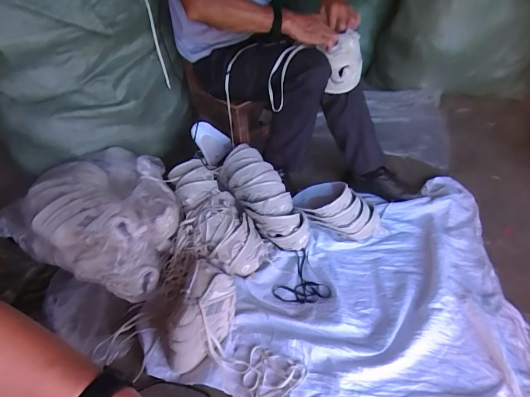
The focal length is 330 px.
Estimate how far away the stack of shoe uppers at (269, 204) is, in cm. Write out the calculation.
Edges: (230, 152), (304, 248)
Real size across the line of sight: about 38.8 cm
Size in pixels = sqrt((304 - 230)^2 + (248 - 152)^2) = 121 px
Depth = focal length * real size / size in pixels = 330 * 38.8 / 121 = 105.8 cm
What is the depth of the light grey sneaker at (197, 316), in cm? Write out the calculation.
Edges: (223, 272), (175, 372)
Real size across the line of sight: about 27.2 cm
Size in pixels = sqrt((223 - 175)^2 + (372 - 272)^2) = 111 px
Depth = focal length * real size / size in pixels = 330 * 27.2 / 111 = 80.9 cm
